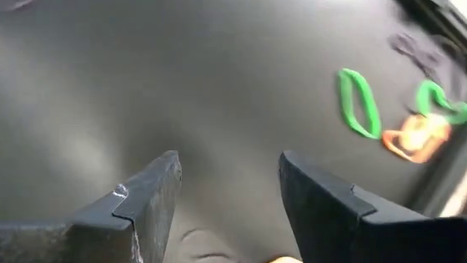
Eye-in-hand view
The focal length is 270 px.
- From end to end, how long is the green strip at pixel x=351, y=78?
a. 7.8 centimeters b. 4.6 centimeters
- a. 7.8 centimeters
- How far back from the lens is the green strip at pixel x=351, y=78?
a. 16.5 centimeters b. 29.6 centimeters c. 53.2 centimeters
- b. 29.6 centimeters
